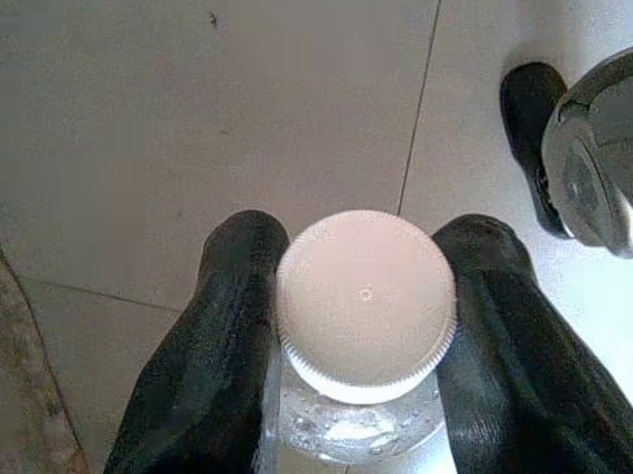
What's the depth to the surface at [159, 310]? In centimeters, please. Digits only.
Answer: 71.9
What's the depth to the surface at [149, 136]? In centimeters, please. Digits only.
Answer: 65.8
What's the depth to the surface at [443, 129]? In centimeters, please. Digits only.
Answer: 59.7
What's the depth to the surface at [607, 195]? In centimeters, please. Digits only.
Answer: 25.8
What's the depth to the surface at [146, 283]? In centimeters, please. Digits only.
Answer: 71.2
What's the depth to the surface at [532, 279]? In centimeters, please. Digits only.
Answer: 7.8
